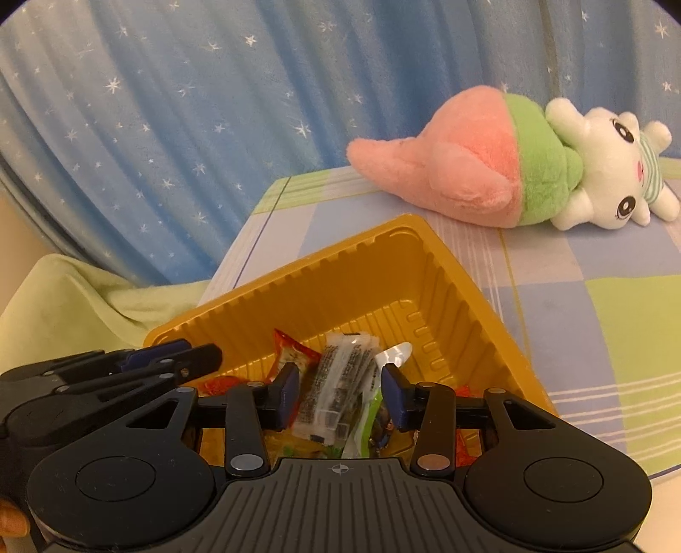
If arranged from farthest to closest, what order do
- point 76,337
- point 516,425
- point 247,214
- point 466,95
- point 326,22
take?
point 76,337 > point 247,214 > point 326,22 > point 466,95 > point 516,425

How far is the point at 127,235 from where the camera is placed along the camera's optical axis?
78.9 centimetres

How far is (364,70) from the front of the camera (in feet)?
1.291

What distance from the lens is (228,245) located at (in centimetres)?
74.1

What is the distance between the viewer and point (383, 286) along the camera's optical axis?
266mm

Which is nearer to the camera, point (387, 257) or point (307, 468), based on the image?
point (307, 468)

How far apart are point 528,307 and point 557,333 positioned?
34 millimetres

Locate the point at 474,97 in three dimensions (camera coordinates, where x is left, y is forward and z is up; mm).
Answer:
(-123, 232, 180)

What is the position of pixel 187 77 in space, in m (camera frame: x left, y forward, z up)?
(0.265, 0.414, 0.379)

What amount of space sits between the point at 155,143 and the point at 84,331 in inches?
27.80

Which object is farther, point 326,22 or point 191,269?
point 191,269

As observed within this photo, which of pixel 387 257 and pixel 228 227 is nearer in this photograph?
pixel 387 257

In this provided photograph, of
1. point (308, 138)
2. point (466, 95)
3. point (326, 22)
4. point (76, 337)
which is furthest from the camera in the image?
point (76, 337)

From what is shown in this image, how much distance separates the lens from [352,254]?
247mm

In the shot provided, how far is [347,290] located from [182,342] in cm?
13.6

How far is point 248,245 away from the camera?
1.371 ft

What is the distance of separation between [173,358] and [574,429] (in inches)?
7.16

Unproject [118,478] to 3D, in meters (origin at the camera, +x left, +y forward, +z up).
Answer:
(0.043, 0.044, -0.036)

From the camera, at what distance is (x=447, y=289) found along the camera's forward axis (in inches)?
7.96

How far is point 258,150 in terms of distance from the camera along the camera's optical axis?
53.6cm

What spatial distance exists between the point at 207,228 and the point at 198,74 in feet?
1.221

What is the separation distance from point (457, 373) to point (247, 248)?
1.030ft

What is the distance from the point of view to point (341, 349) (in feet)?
0.776
